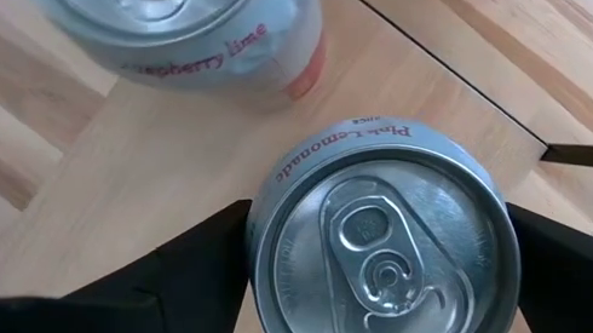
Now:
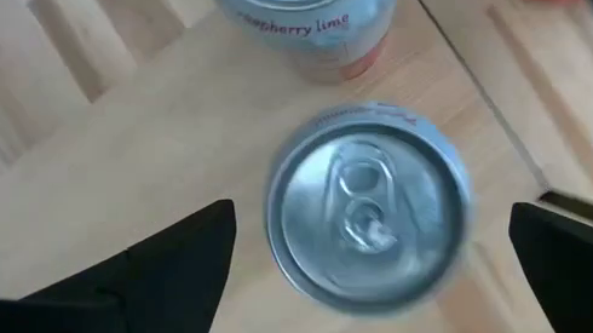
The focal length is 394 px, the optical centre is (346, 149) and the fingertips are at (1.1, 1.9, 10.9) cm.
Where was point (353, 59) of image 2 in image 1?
[297, 74]
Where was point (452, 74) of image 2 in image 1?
[408, 56]
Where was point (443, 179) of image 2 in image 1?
[464, 191]
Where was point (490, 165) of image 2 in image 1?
[481, 137]
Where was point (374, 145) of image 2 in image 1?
[367, 178]
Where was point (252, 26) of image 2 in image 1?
[148, 75]
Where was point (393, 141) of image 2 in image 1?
[389, 164]
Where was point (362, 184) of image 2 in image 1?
[369, 233]
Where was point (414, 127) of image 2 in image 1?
[409, 139]
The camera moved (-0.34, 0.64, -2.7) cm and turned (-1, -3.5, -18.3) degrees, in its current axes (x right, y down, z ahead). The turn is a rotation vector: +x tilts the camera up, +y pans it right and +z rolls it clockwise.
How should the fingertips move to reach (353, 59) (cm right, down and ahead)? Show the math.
Match in image 1: (297, 74)
Lens distortion: small
Corrected for the turn = (297, 74) rotated by (1, 3.5, 18.3) degrees = (348, 59)
Shift in x = 348 - 353 = -5 px, too small to triangulate
Depth by eye ≈ 16.6 cm
Right of the camera = (x - centre x) × depth / focal length = (353 - 346) × 16.6 / 394 = 0.3 cm
Down from the camera = (y - centre y) × depth / focal length = (59 - 149) × 16.6 / 394 = -3.8 cm
Offset = (right, down, depth) - fingertips = (0.3, -3.8, 16.6) - (1.1, 1.9, 10.9) = (-0.8, -5.7, 5.7) cm
If I closed now, would that point be between the fingertips? no
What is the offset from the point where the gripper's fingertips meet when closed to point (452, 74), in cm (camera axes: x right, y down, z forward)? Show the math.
Match in image 1: (408, 56)
Lens distortion: small
Corrected for the turn = (408, 56) rotated by (1, 3.5, 18.3) degrees = (461, 76)
Shift in x = 461 - 452 = 9 px, too small to triangulate
Depth by eye ≈ 22.4 cm
Right of the camera = (x - centre x) × depth / focal length = (452 - 346) × 22.4 / 394 = 6.0 cm
Down from the camera = (y - centre y) × depth / focal length = (74 - 149) × 22.4 / 394 = -4.3 cm
Offset = (right, down, depth) - fingertips = (6.0, -4.3, 22.4) - (1.1, 1.9, 10.9) = (4.9, -6.2, 11.5) cm
If I closed now, would that point be between the fingertips? no
